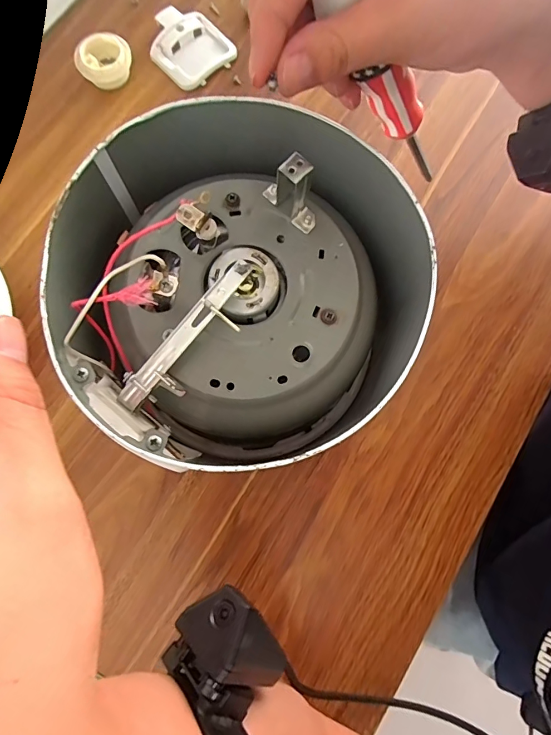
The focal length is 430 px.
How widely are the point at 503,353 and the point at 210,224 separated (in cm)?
28.1

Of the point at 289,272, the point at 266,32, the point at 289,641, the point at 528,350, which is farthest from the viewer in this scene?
the point at 528,350

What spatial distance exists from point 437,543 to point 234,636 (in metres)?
0.217

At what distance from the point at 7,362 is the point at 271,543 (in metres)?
0.269

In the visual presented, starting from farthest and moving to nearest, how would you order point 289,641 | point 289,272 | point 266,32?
point 289,641 → point 289,272 → point 266,32

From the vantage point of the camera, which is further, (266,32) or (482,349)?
(482,349)

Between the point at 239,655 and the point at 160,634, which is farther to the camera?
the point at 160,634

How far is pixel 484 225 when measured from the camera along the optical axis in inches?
15.77

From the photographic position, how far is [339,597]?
1.088 feet

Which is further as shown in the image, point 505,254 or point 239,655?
point 505,254

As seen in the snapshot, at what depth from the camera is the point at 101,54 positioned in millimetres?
439

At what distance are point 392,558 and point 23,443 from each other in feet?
0.984

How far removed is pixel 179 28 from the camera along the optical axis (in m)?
0.437

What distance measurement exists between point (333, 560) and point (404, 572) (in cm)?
5.6

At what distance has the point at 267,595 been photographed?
0.332 metres

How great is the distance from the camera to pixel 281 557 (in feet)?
1.114

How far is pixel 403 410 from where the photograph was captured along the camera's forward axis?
1.188 feet

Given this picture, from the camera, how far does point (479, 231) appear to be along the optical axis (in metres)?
0.400

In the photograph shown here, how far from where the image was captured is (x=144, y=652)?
32.6 cm

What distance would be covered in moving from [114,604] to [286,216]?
0.998 ft

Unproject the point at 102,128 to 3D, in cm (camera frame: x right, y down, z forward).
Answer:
(-17.3, -23.8, 43.0)

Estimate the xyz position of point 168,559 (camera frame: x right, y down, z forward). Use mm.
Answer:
(-85, 152, 342)

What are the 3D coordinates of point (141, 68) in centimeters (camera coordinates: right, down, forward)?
(-14.0, -31.3, 45.0)
